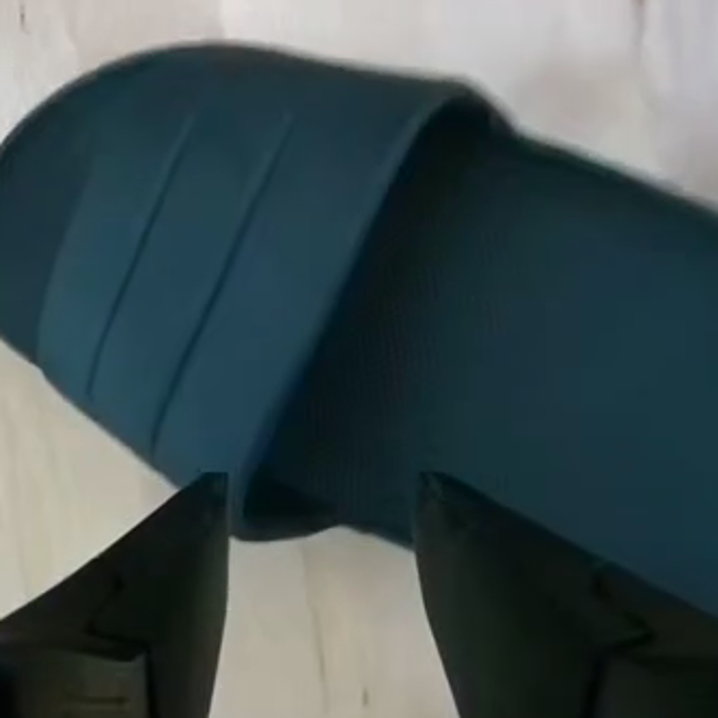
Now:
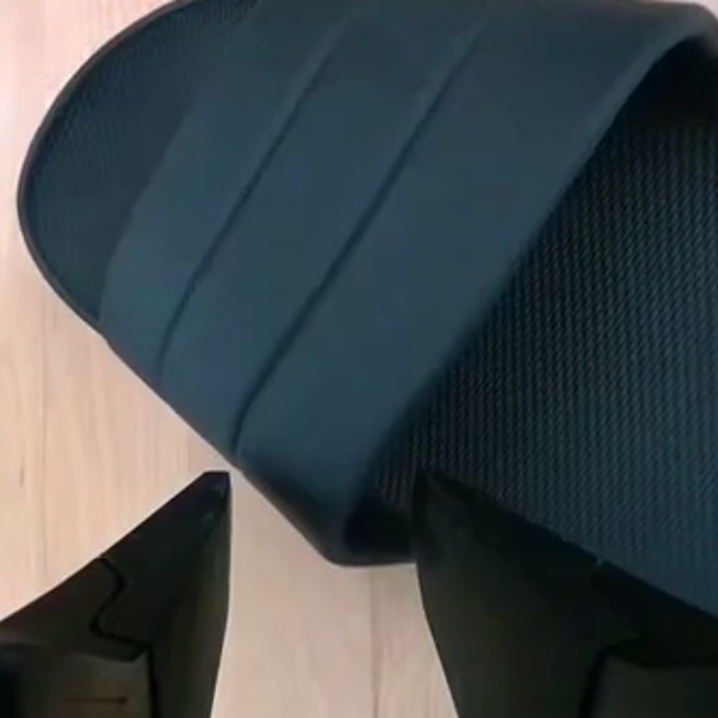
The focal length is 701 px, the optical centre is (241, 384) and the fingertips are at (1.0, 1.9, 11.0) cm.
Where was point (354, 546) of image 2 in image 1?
[258, 523]
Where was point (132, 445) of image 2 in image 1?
[87, 469]
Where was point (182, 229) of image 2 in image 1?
[95, 278]
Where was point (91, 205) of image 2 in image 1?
[21, 262]
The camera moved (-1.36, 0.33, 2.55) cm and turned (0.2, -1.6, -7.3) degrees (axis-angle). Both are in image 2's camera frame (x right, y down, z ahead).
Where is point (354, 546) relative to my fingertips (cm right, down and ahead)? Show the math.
In image 1: (258, 523)
Lens distortion: small
With the camera's turn undone = (258, 523) rotated by (-0.2, 1.6, 7.3) degrees = (260, 528)
Parallax in x = 260 - 354 = -94 px
Pixels from centre = 260 - 241 = 19 px
Depth = (focal length · move right - pixels from centre · move ahead) / parallax = (701 · (-1.36) - 19 · 2.55) / (-94) = (-953.36 - 48.45) / (-94) = -1001.81 / (-94) = 10.7 cm
Right of the camera = (x - centre x) · depth / focal length = (354 - 241) · 10.7 / 701 = 1.7 cm
Down from the camera = (y - centre y) · depth / focal length = (546 - 384) · 10.7 / 701 = 2.5 cm
Offset = (right, down, depth) - fingertips = (1.7, 2.5, 10.7) - (1.0, 1.9, 11.0) = (0.7, 0.6, -0.3) cm
Between the fingers? yes
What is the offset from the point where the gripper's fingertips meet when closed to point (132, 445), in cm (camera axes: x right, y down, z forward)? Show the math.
In image 1: (87, 469)
Lens distortion: small
With the camera's turn undone = (87, 469) rotated by (-0.2, 1.6, 7.3) degrees = (98, 452)
Parallax in x = 98 - 132 = -34 px
Pixels from centre = 98 - 241 = -143 px
Depth = (focal length · move right - pixels from centre · move ahead) / parallax = (701 · (-1.36) - (-143) · 2.55) / (-34) = (-953.36 - (-364.65)) / (-34) = -588.71 / (-34) = 17.3 cm
Right of the camera = (x - centre x) · depth / focal length = (132 - 241) · 17.3 / 701 = -2.7 cm
Down from the camera = (y - centre y) · depth / focal length = (445 - 384) · 17.3 / 701 = 1.5 cm
Offset = (right, down, depth) - fingertips = (-2.7, 1.5, 17.3) - (1.0, 1.9, 11.0) = (-3.7, -0.4, 6.3) cm
Between the fingers? no
